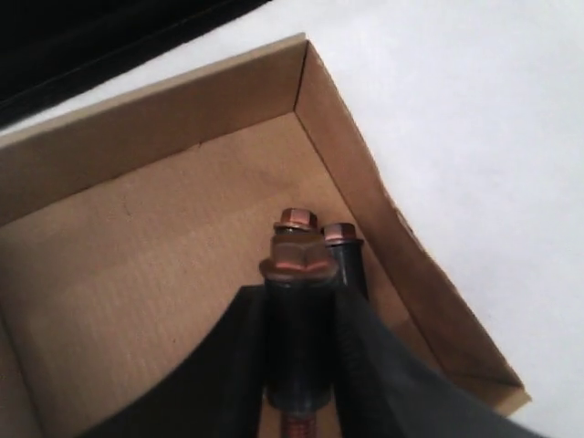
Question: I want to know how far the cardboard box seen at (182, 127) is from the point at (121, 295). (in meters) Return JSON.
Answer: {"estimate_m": 0.072}

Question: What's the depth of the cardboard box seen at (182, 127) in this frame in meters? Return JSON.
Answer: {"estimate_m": 0.185}

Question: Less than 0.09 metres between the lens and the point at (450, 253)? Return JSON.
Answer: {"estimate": false}

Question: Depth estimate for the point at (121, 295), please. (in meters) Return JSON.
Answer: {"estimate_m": 0.180}

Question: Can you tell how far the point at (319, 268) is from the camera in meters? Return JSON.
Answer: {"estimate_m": 0.106}

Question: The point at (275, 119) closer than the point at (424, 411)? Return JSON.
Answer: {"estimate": false}

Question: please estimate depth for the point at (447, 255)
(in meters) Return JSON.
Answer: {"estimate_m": 0.208}

